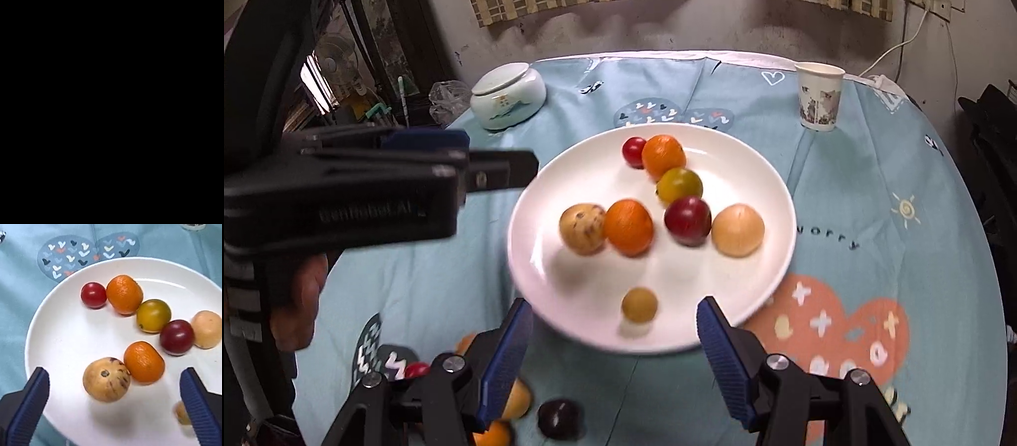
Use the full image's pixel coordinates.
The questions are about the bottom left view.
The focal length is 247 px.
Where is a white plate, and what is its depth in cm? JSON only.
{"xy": [58, 341], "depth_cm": 28.1}
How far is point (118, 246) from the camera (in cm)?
39.6
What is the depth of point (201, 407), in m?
0.089
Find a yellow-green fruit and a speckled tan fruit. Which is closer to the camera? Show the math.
Yellow-green fruit: at (154, 315), depth ≈ 27.0 cm
Speckled tan fruit: at (107, 384), depth ≈ 22.2 cm
Depths: 22.2 < 27.0
Closer: speckled tan fruit
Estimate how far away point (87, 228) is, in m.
0.423
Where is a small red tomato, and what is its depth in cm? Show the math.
Pixel: (92, 295)
Edges: (93, 282), (93, 309)
Size in pixels = 309 − 282 = 27 px
Physical size ≈ 3.3 cm
Distance = focal length × physical size / size in pixels = 247 × 3.3 / 27 = 30.2 cm
